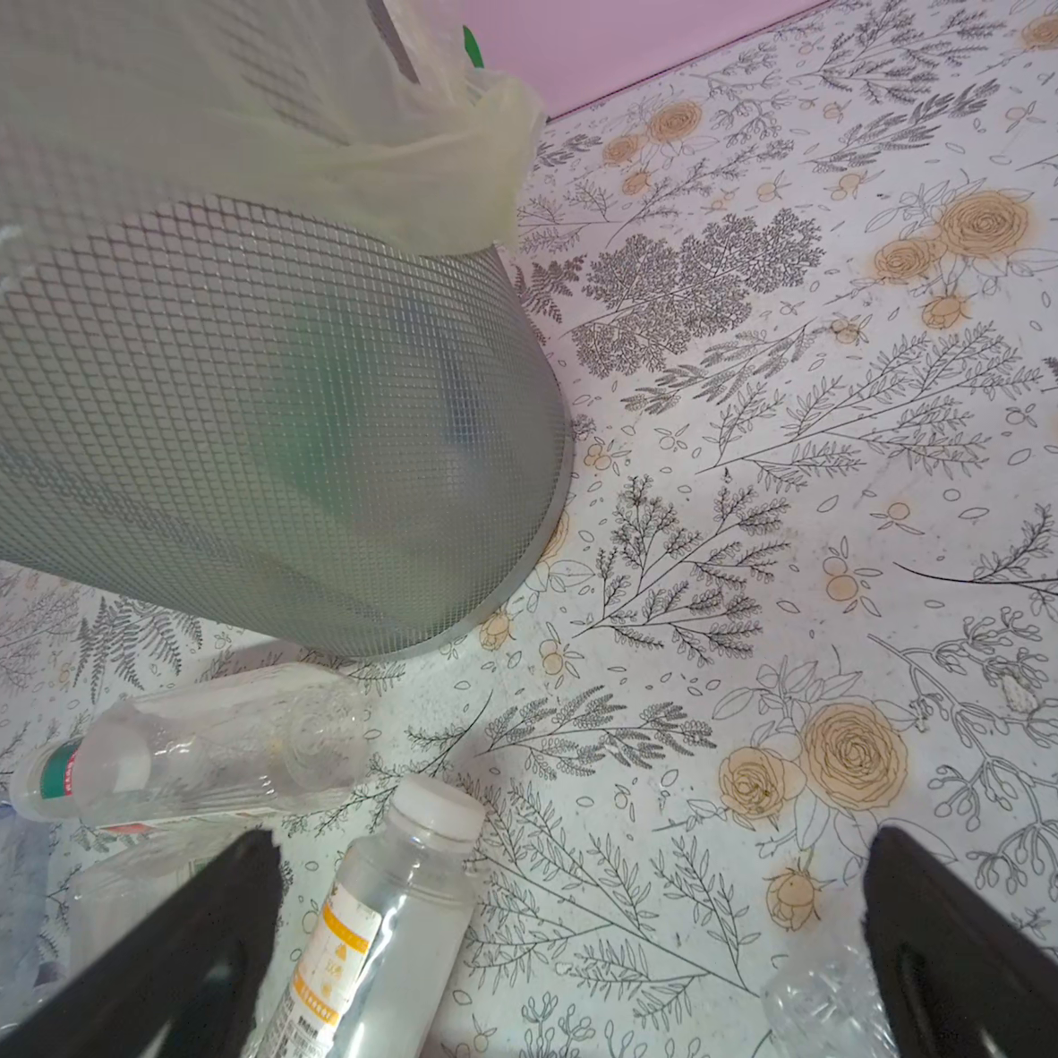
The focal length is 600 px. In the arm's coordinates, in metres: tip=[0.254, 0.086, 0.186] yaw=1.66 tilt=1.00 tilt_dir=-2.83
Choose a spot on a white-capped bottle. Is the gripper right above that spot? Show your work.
White-capped bottle: pixel (359, 1004)
Spot straight below the gripper: (722, 879)
Offset right in the image ≈ -0.130 m
Offset up in the image ≈ -0.040 m
Image right, in the arm's axes = (cos(yaw), sin(yaw)) = (cos(1.66), sin(1.66)) = (-0.089, 0.996)
Image up, in the arm's axes = (-sin(yaw), cos(yaw)) = (-0.996, -0.089)
Move = offset right * image right + offset up * image up = -0.130 * (-0.089, 0.996) + (-0.040) * (-0.996, -0.089) = (0.051, -0.126) m
Goal = tip + move = (0.254, 0.086) + (0.051, -0.126) = (0.305, -0.040) m
Length of the move = sqrt(0.051^2 + (-0.126)^2) = 0.136 m
Lined up (within 0.02 m)? 0.136 >= 0.02, so no
